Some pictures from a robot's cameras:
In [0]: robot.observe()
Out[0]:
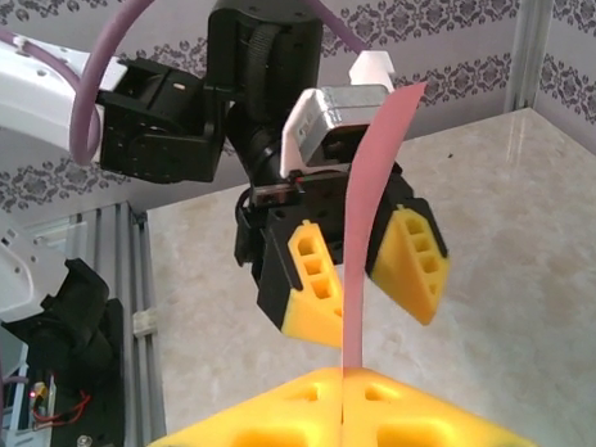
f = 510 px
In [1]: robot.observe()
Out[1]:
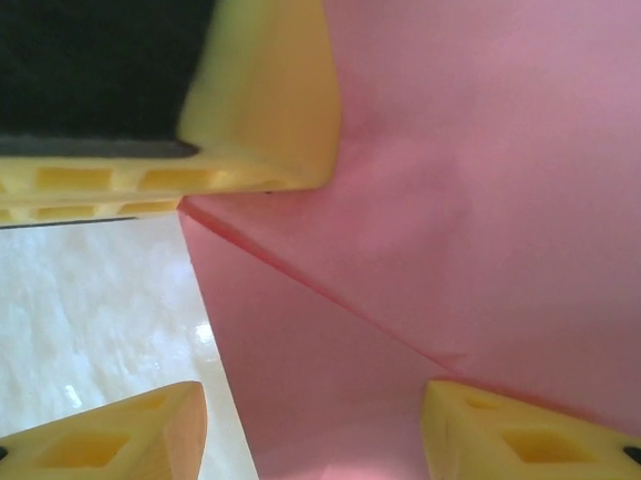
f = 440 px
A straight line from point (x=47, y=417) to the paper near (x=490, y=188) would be 201mm long.
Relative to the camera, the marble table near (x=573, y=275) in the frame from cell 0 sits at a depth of 606mm.
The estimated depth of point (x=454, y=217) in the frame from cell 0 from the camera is 708mm.
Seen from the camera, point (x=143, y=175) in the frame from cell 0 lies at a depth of 347mm.
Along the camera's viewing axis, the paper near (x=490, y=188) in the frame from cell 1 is 85mm out.
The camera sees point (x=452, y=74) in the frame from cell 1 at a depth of 91mm.
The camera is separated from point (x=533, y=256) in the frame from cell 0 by 637mm.
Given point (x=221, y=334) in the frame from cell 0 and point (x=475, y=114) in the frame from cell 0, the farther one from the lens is point (x=475, y=114) in the frame from cell 0.
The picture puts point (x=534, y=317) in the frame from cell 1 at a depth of 83mm.
